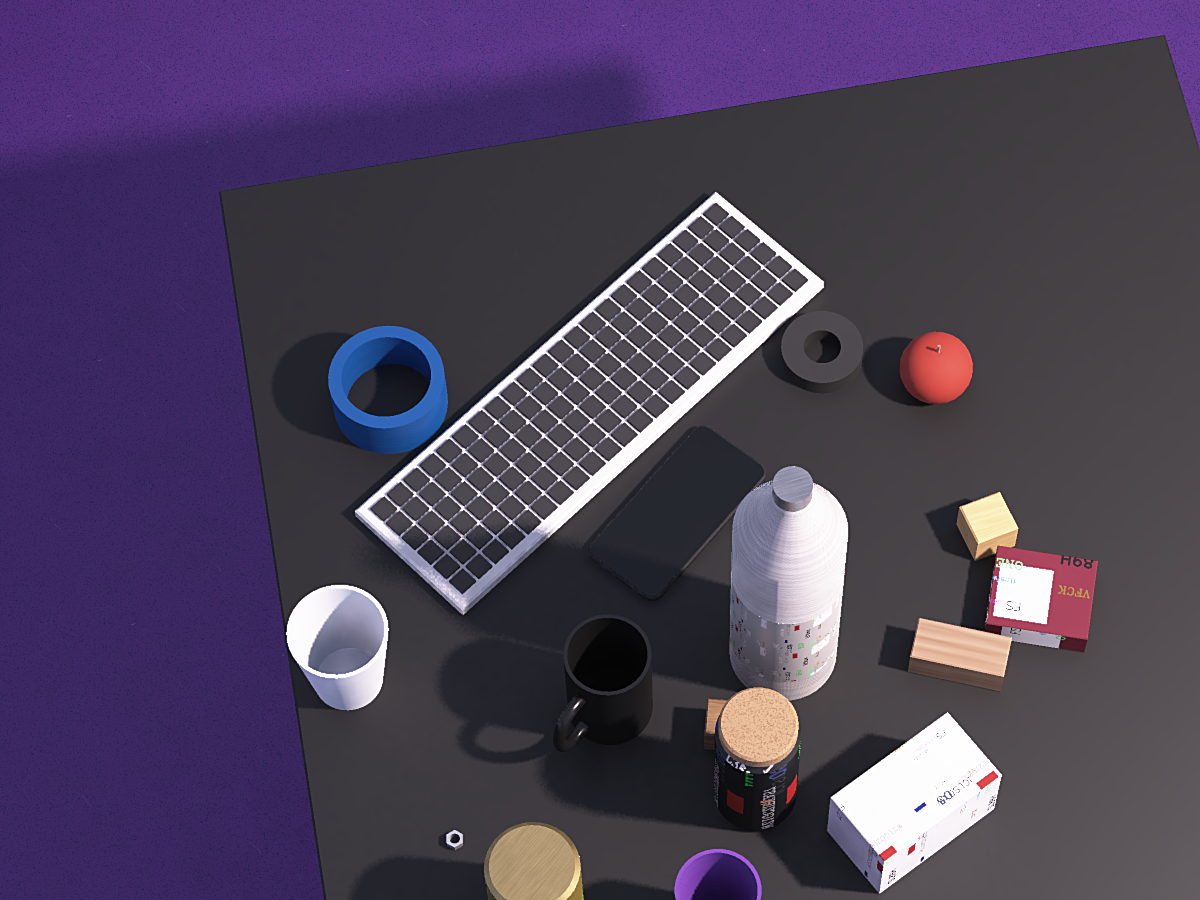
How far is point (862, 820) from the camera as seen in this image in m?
2.62

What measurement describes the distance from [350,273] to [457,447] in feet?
0.67

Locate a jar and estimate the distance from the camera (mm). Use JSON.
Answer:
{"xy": [756, 759], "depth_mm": 2567}

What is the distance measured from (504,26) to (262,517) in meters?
0.71

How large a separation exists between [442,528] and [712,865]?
391mm

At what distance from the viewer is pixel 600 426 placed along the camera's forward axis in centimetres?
285.2

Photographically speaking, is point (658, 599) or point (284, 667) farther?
point (284, 667)

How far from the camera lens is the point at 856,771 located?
272.1 centimetres

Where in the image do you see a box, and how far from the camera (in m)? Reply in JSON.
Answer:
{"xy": [1041, 598], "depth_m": 2.755}

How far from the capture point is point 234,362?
3.90 meters

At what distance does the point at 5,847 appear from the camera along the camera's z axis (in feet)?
11.93

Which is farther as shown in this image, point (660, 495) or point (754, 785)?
point (660, 495)

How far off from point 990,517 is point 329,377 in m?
0.56

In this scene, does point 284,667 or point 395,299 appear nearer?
point 395,299

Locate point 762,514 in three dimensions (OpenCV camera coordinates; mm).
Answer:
(122, 48, 2524)

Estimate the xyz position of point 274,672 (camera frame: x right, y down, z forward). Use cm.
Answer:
(-35.9, 24.6, 372.1)

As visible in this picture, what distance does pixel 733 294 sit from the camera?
114.41 inches

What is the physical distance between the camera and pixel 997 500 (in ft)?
9.14

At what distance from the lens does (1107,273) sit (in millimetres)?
2922
